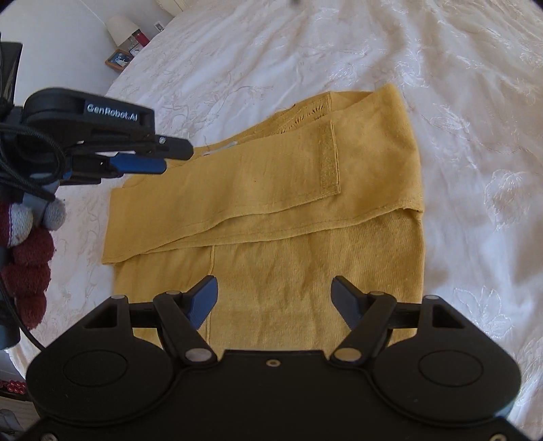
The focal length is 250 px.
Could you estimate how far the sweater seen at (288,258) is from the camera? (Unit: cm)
The camera is 21.2 centimetres from the sweater seen at (288,258).
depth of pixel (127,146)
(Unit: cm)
It's roughly 13.7 centimetres from the lens.
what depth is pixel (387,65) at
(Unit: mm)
Maybe 252 millimetres.
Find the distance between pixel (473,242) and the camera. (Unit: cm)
Close to 14.9 centimetres.
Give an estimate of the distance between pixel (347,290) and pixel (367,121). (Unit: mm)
Around 180 millimetres, point to point.
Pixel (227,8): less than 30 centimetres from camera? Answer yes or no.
No.
